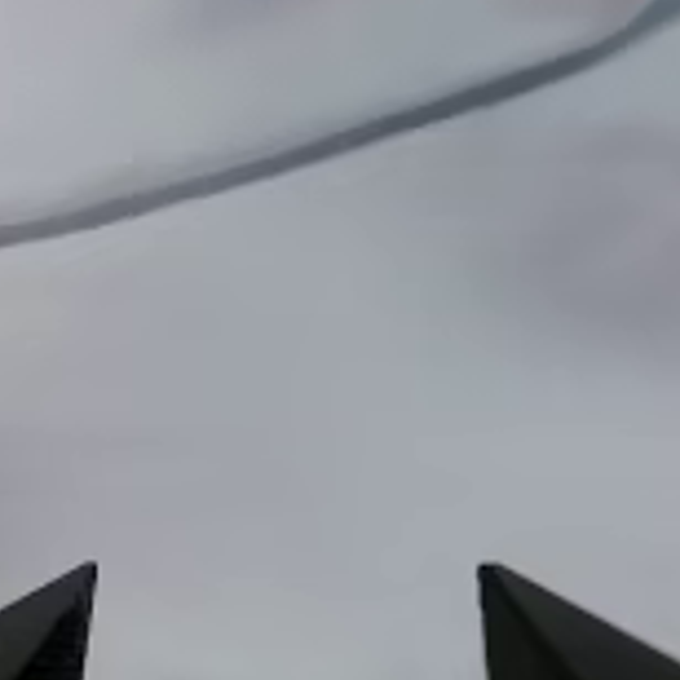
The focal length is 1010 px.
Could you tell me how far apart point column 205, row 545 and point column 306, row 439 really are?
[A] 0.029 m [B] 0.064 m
B
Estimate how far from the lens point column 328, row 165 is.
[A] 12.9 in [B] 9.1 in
B
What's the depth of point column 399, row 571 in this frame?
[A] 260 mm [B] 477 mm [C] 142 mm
A
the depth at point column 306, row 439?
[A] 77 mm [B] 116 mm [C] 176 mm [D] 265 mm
D
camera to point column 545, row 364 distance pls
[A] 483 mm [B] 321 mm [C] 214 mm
C
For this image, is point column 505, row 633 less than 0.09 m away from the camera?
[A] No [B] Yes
A
